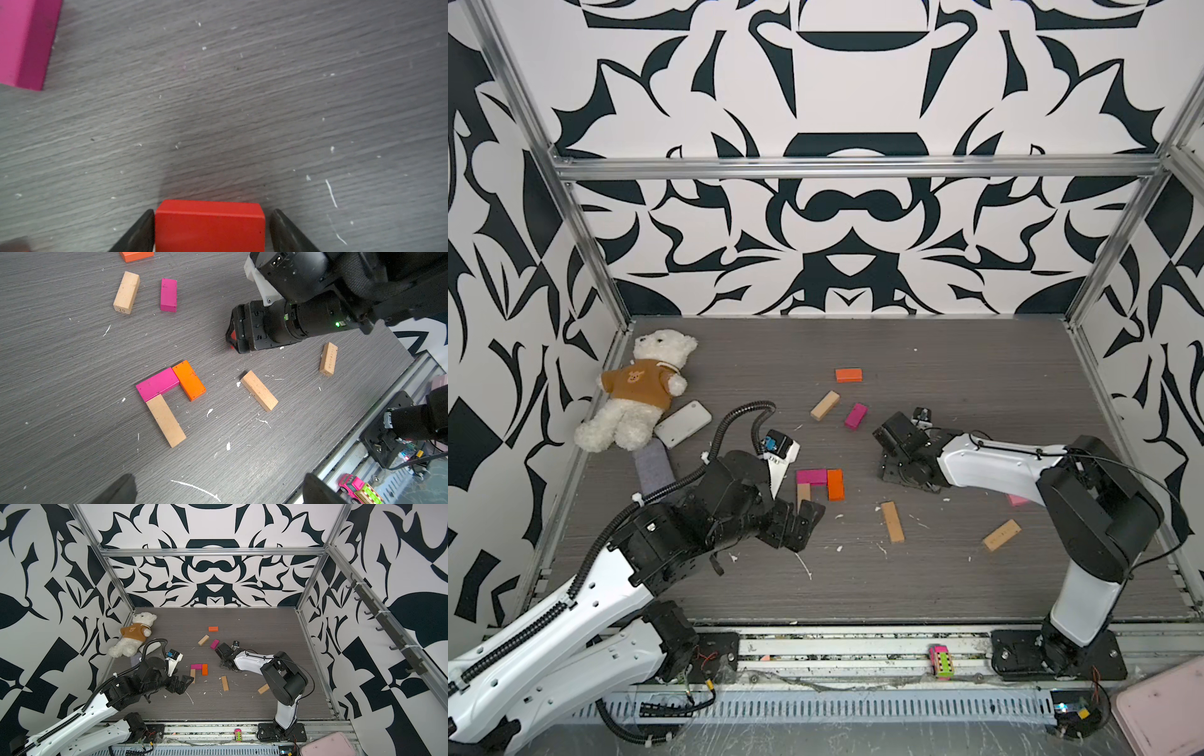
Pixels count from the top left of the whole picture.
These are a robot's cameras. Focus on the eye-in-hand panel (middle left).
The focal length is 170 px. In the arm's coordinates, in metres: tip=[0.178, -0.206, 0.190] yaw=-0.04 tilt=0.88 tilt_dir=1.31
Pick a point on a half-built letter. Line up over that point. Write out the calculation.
Half-built letter: at (162, 409)
Spot straight below the gripper: (184, 470)
Offset right in the image ≈ -0.040 m
Offset up in the image ≈ 0.078 m
Image right, in the arm's axes = (cos(yaw), sin(yaw)) = (cos(-0.04), sin(-0.04)) = (0.999, -0.040)
Image up, in the arm's axes = (-sin(yaw), cos(yaw)) = (0.040, 0.999)
Move = offset right * image right + offset up * image up = -0.040 * (0.999, -0.040) + 0.078 * (0.040, 0.999) = (-0.037, 0.080) m
Goal = tip + move = (0.178, -0.206) + (-0.037, 0.080) = (0.141, -0.126) m
Length of the move = sqrt((-0.037)^2 + 0.080^2) = 0.088 m
Lined up before moving (within 0.02 m)? 0.088 >= 0.02, so no
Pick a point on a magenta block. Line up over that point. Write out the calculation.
Magenta block: at (157, 384)
Spot straight below the gripper: (184, 470)
Offset right in the image ≈ -0.051 m
Offset up in the image ≈ 0.115 m
Image right, in the arm's axes = (cos(yaw), sin(yaw)) = (cos(-0.04), sin(-0.04)) = (0.999, -0.040)
Image up, in the arm's axes = (-sin(yaw), cos(yaw)) = (0.040, 0.999)
Move = offset right * image right + offset up * image up = -0.051 * (0.999, -0.040) + 0.115 * (0.040, 0.999) = (-0.046, 0.117) m
Goal = tip + move = (0.178, -0.206) + (-0.046, 0.117) = (0.132, -0.089) m
Length of the move = sqrt((-0.046)^2 + 0.117^2) = 0.126 m
Lined up before moving (within 0.02 m)? 0.126 >= 0.02, so no
